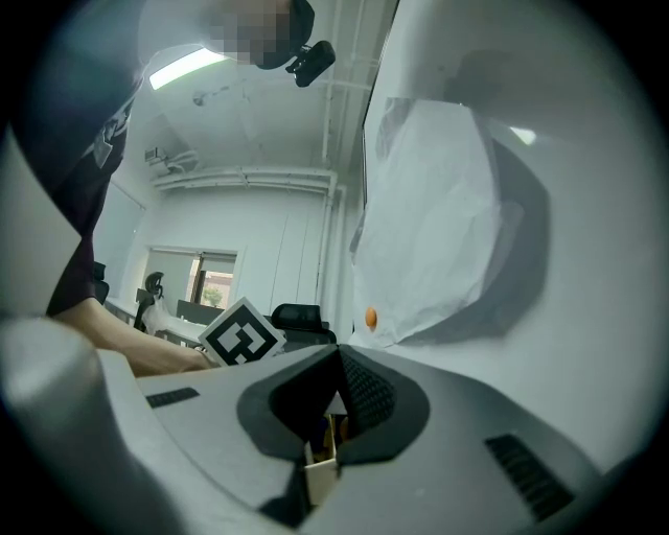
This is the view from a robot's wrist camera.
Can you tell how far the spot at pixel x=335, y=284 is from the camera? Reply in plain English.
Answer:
The depth is 1.86 m.
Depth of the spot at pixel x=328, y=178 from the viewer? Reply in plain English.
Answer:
2.01 m from the camera.
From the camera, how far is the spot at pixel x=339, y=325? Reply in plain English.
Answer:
About 1.77 m.
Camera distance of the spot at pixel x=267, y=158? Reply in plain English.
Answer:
2.28 m from the camera.
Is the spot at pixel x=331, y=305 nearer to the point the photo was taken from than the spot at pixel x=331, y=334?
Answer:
no
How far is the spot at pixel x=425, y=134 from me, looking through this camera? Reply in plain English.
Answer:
Somewhere near 0.08 m.
